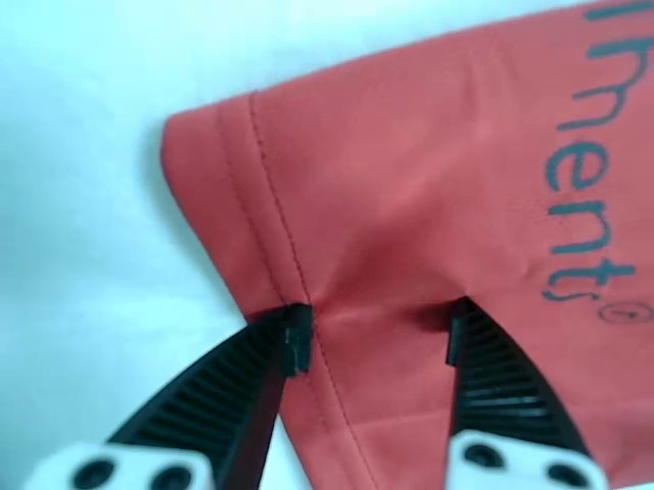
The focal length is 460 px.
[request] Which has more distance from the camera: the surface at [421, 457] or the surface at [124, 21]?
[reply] surface at [421, 457]
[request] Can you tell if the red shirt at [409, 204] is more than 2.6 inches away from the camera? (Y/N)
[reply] Y
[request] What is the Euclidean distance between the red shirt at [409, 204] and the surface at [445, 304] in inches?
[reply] 1.3
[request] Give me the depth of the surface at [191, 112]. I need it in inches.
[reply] 4.3
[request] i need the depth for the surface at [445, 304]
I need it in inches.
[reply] 5.1
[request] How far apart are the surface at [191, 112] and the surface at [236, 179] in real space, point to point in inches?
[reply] 0.7
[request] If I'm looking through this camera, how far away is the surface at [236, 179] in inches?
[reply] 4.4
